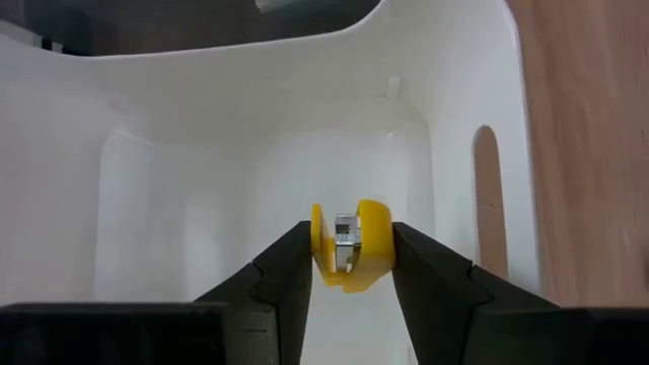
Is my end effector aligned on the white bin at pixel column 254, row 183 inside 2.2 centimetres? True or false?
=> False.
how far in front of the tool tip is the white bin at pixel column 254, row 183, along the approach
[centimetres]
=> 5.8 centimetres in the pointing direction.
